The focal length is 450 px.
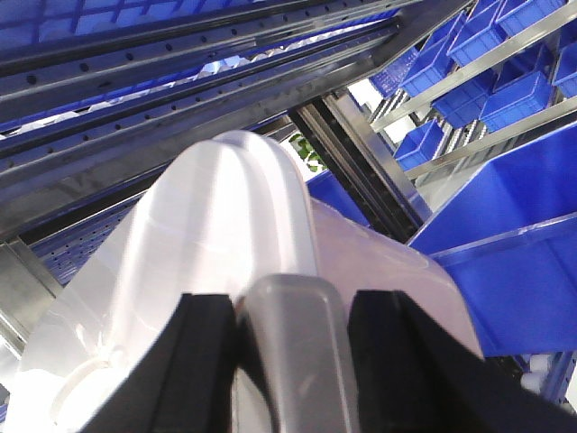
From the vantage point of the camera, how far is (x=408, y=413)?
0.07 meters

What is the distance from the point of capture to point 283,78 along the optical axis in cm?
77.7

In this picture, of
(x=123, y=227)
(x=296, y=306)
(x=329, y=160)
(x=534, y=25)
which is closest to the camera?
(x=296, y=306)

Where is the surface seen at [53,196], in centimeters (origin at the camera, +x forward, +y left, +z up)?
(50.4, 26.3, 0.8)

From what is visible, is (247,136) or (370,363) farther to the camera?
(247,136)

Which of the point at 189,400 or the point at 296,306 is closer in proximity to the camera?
the point at 189,400

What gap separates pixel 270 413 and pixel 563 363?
0.85 metres

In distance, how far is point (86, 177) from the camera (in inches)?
20.74

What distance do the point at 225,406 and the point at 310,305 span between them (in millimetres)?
28

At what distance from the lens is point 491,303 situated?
0.56 metres

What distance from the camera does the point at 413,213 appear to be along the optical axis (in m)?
0.90

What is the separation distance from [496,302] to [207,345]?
0.54m

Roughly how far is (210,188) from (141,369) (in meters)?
0.07

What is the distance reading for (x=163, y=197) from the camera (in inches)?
6.13

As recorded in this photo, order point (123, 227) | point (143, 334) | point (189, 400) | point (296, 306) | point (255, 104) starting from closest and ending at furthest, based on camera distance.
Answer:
point (189, 400)
point (296, 306)
point (143, 334)
point (123, 227)
point (255, 104)

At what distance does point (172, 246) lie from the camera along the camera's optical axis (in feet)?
0.49

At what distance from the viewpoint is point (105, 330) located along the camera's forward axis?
15.1 centimetres

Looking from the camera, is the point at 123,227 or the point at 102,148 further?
the point at 102,148

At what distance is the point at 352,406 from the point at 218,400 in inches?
1.14

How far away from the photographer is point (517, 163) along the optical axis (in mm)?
822

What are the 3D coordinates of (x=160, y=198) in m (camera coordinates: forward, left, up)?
(0.157, 0.045, 0.001)

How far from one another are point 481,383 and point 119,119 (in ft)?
1.72

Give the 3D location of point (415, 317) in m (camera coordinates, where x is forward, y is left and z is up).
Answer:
(0.097, -0.027, -0.025)
